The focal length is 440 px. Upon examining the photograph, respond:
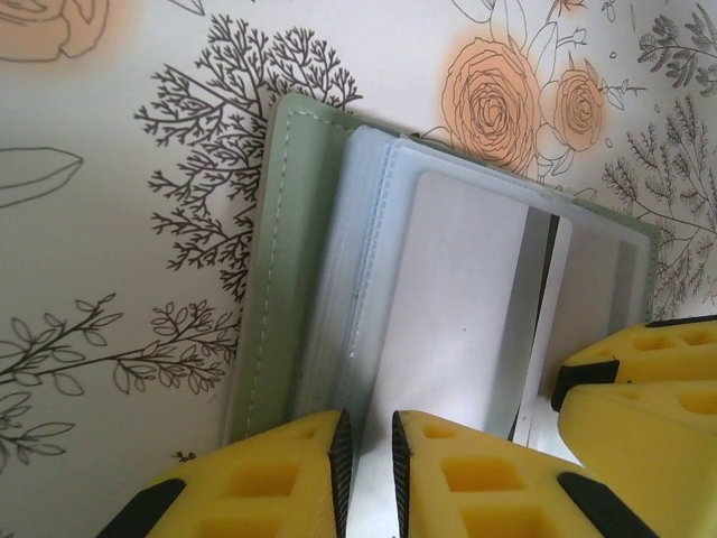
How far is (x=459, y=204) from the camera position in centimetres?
10.3

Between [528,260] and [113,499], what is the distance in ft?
0.353

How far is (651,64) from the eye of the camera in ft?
0.540

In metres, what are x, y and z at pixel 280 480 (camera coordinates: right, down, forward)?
(-0.013, 0.034, 0.071)

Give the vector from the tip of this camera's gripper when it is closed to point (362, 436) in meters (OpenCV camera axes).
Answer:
(-0.002, 0.003, 0.004)

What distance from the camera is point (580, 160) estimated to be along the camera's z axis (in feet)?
0.475

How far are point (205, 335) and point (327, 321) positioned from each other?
0.024m

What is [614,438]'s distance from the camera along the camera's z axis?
0.336 feet

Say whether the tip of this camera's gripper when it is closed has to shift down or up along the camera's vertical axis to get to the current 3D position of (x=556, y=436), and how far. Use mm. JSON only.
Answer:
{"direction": "down", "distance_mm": 19}

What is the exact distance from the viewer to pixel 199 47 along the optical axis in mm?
79

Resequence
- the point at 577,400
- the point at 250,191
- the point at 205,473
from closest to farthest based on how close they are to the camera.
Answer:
1. the point at 205,473
2. the point at 250,191
3. the point at 577,400

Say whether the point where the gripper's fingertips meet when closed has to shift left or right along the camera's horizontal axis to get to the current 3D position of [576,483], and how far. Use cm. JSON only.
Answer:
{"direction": "right", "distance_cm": 2.9}

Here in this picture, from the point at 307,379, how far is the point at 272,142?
4.8 cm

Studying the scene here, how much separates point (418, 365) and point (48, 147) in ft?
0.270

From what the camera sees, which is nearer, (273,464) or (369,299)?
(273,464)

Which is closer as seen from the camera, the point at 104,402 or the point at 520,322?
the point at 104,402

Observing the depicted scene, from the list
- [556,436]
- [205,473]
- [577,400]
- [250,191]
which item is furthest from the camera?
[556,436]

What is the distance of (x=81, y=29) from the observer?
69mm

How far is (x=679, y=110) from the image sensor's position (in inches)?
7.08

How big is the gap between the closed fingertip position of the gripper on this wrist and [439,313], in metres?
0.031

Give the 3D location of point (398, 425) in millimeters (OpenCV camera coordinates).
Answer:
(7, 31, 86)

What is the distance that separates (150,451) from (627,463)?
0.103 m

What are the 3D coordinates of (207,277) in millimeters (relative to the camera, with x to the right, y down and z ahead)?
(-29, 1, 83)

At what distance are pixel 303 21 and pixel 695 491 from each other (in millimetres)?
124

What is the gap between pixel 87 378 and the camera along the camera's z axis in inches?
2.89

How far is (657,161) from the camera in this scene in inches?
6.79

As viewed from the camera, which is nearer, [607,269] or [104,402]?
[104,402]
